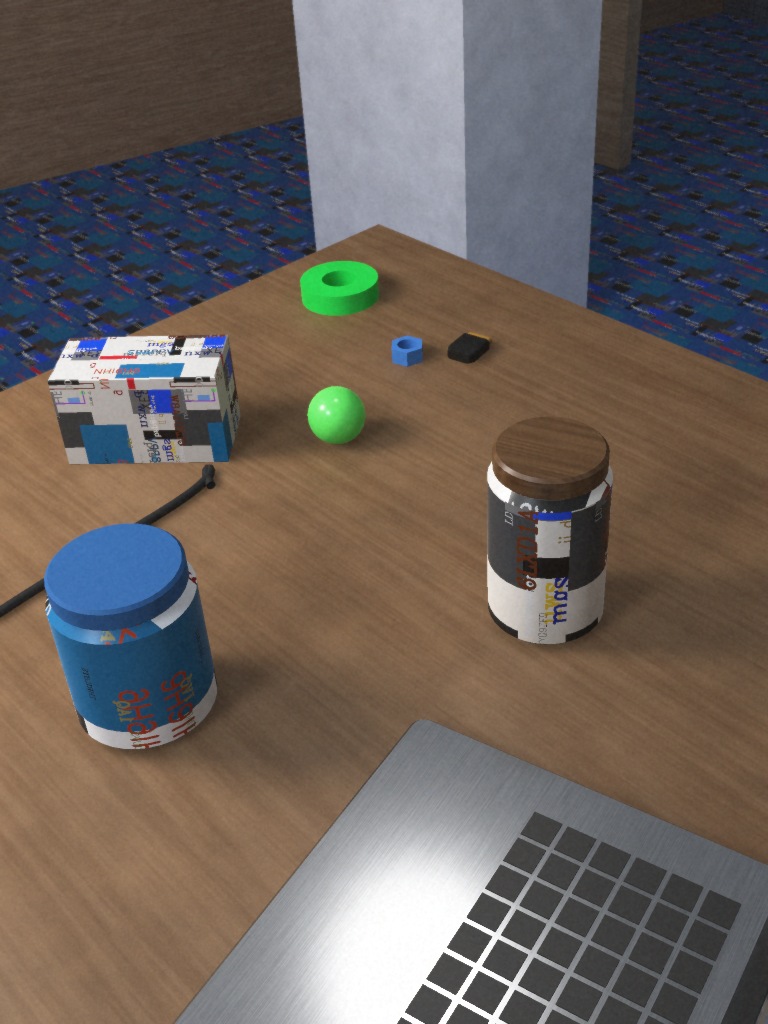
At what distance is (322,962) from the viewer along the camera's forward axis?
0.575m

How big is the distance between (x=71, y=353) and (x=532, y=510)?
0.416m

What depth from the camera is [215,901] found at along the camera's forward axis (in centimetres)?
61.9

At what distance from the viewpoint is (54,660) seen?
766 millimetres

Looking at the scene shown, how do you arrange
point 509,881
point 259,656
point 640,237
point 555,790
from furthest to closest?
point 640,237 → point 259,656 → point 555,790 → point 509,881

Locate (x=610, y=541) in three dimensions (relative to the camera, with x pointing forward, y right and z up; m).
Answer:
(0.828, 0.154, -0.020)

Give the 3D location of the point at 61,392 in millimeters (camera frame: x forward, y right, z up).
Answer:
(897, -238, 88)

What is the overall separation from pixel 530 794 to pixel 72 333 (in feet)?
7.028

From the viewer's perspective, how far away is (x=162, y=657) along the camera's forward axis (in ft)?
2.172

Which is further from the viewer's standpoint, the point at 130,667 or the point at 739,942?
the point at 130,667

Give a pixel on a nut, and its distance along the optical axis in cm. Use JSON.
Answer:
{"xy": [407, 351], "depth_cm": 101.9}

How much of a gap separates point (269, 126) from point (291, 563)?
2.925m

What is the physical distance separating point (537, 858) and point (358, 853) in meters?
0.091

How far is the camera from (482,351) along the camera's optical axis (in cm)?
102.7

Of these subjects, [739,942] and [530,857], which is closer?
[739,942]

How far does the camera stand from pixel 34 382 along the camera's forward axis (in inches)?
40.92

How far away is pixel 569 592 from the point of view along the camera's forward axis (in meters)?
0.720

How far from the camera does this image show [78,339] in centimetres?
93.8
